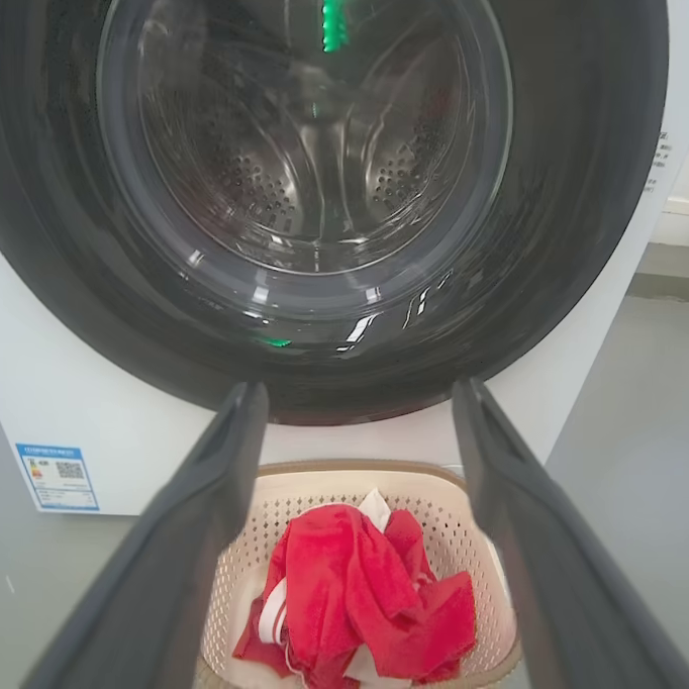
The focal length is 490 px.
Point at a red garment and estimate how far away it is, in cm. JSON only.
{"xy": [370, 599], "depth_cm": 40.8}
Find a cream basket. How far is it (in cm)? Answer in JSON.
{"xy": [423, 490], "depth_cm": 58.5}
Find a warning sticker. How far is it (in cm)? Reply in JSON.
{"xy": [51, 463], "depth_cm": 55.5}
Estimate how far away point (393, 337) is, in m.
0.445
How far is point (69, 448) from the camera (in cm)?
54.1
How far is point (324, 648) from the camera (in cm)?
42.1
